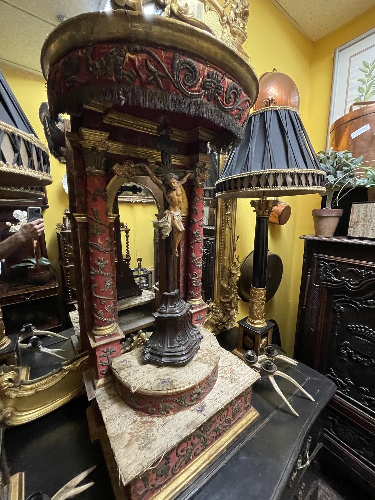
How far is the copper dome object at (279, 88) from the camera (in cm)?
116.3
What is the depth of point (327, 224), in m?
1.078
